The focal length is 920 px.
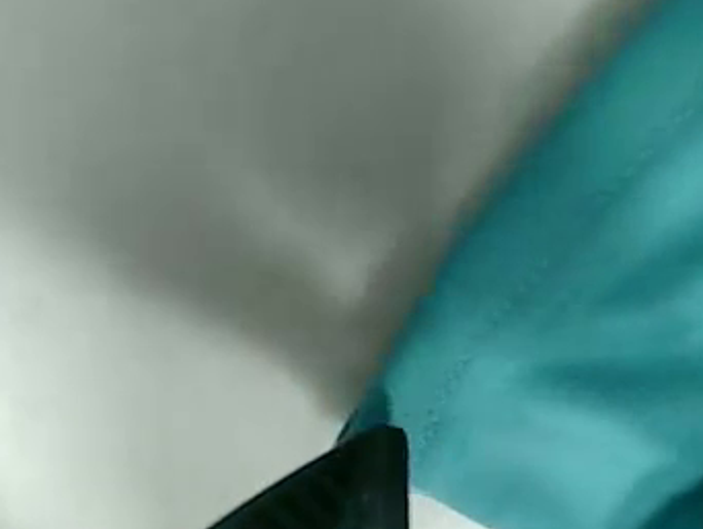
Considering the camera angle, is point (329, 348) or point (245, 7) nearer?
point (245, 7)

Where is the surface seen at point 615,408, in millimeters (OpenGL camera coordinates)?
(35, -19, -119)

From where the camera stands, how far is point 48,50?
0.381 feet

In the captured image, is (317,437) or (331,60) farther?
(317,437)

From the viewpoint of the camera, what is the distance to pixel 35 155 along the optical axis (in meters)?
0.124

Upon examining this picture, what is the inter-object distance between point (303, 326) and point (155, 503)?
0.149ft

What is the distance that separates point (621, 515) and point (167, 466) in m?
0.070

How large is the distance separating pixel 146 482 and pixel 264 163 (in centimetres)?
6.1

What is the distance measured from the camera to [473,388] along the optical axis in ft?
0.406

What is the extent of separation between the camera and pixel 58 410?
0.146 metres

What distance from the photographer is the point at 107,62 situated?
115 mm

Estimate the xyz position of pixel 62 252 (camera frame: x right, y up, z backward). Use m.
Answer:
(-0.038, 0.001, -0.130)

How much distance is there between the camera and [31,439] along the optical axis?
15.0 centimetres

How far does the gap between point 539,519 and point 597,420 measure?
2.2cm

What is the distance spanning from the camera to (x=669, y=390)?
11.6cm

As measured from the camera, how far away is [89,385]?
5.57 inches

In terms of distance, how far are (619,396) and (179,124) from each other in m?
0.065

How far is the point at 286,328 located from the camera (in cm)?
12.9

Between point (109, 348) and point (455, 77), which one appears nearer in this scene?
point (455, 77)

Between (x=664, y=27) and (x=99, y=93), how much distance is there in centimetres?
6.6

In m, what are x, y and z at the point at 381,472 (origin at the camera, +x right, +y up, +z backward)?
(0.004, -0.028, -0.123)
